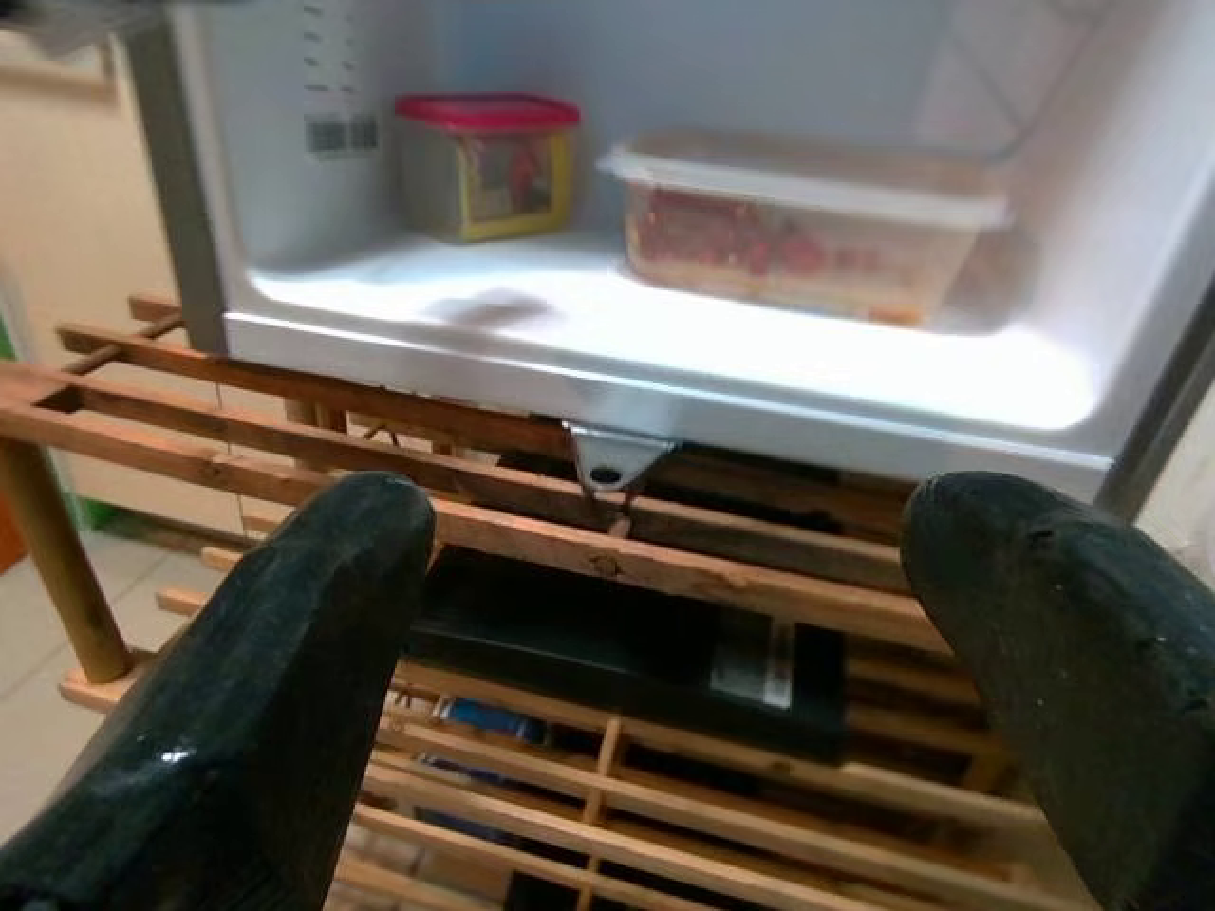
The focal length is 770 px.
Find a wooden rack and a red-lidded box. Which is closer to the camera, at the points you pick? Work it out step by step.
Wooden rack: pixel (572, 551), depth ≈ 27.3 cm
Red-lidded box: pixel (485, 160), depth ≈ 40.7 cm
Comparison: 27.3 < 40.7
Closer: wooden rack
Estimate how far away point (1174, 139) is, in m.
0.26
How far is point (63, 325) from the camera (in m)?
0.38
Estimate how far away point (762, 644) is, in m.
0.42
